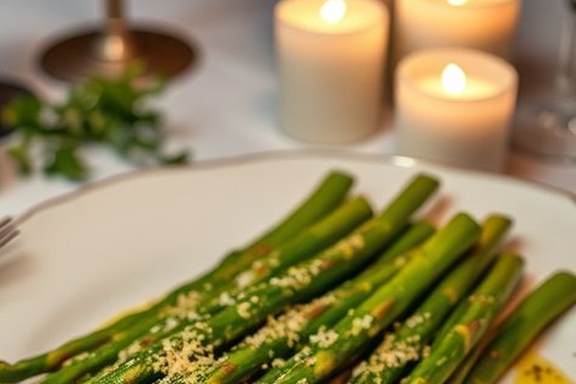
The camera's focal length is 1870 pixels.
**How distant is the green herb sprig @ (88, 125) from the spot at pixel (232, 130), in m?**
~0.069 m

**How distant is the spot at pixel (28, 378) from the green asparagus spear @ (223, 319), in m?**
~0.075 m

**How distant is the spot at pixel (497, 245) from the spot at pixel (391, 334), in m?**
~0.080 m

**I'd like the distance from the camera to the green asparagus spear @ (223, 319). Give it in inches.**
~27.0 in

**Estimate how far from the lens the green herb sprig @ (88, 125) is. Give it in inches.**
~33.3 in

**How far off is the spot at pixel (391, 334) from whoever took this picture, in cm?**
~69.4 cm

